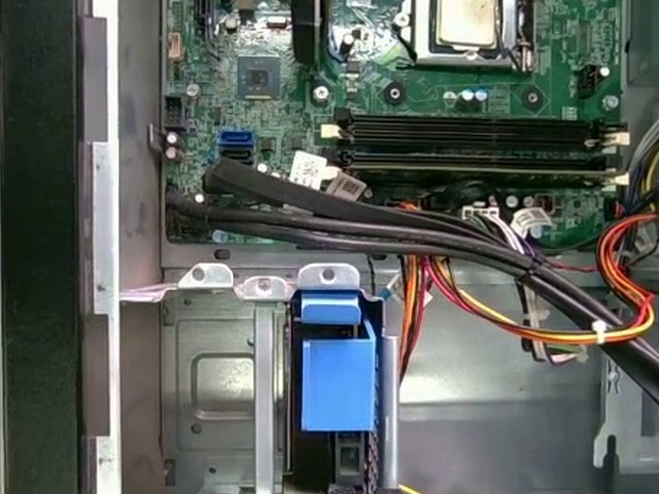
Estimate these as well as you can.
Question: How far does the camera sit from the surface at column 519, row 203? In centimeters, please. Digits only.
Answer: 30.1

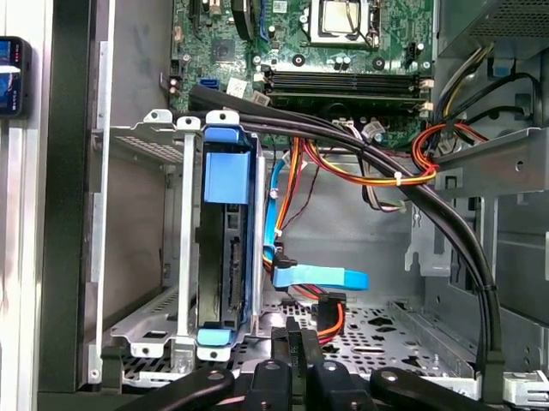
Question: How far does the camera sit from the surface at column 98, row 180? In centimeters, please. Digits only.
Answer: 16.7

